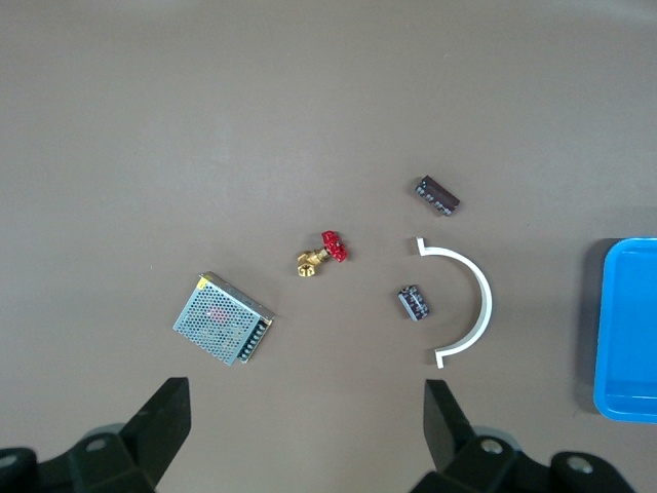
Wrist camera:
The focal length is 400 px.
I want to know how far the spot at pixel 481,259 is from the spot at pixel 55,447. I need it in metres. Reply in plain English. Straight-line distance, the spot at pixel 481,259 to the spot at pixel 55,447: 0.80 meters.
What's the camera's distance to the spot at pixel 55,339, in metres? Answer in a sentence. The camera is separated from the spot at pixel 55,339 by 0.68 meters.
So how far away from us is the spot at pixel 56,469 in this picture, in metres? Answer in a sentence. The camera is separated from the spot at pixel 56,469 by 0.10 meters.
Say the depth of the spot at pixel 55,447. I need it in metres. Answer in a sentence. The scene depth at the spot at pixel 55,447 is 0.71 meters.
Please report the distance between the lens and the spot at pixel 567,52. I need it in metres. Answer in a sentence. From where the picture was taken, the spot at pixel 567,52 is about 0.55 meters away.
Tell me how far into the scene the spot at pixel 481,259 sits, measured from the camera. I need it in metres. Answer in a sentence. The z-distance from the camera to the spot at pixel 481,259 is 0.59 meters.
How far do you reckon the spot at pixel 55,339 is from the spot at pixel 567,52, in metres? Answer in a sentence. The Euclidean distance from the spot at pixel 55,339 to the spot at pixel 567,52 measures 0.92 meters.
